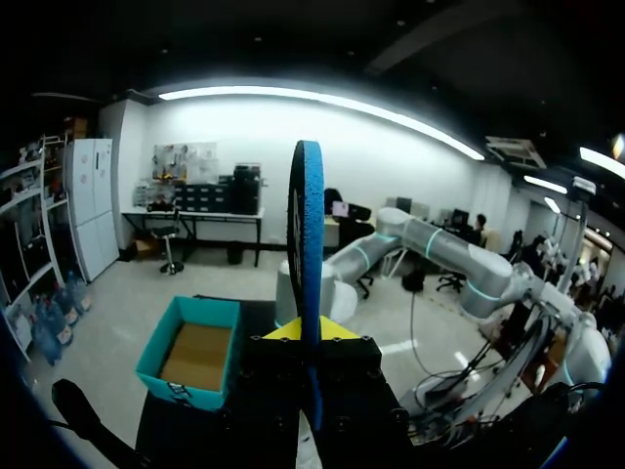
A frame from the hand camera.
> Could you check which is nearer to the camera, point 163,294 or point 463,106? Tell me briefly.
Going with point 163,294.
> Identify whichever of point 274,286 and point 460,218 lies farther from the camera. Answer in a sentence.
It's point 460,218.
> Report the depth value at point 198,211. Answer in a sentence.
It's about 2.54 m away.
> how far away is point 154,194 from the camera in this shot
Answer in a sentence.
The camera is 2.53 m from point 154,194.
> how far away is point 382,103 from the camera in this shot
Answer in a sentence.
It's 2.41 m away.
